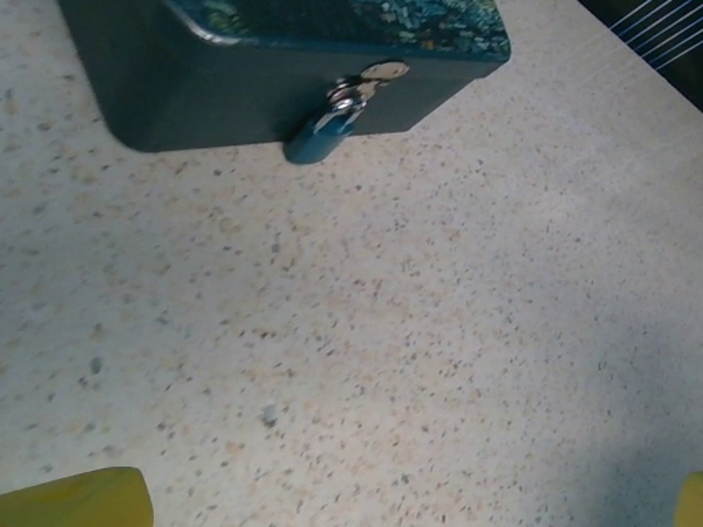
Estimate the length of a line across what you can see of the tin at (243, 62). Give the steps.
Actual size ≈ 17.8 cm
Endpoints: (83, 62), (505, 62)
Size in pixels = 505 - 83 = 422 px
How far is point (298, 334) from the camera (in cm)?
22.7
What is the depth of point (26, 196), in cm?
17.4
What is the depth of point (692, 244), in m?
0.562
